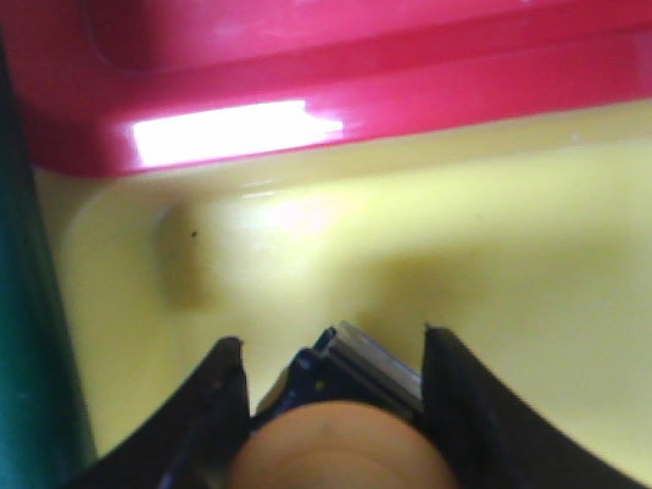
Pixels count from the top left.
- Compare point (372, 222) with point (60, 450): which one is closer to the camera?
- Point (60, 450).
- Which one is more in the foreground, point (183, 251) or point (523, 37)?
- Point (523, 37).
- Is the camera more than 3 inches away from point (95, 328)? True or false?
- True.
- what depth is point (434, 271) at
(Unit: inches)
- About 6.5 inches.
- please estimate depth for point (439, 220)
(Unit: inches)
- About 6.4 inches.
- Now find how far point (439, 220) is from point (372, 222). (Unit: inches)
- About 0.7 inches.
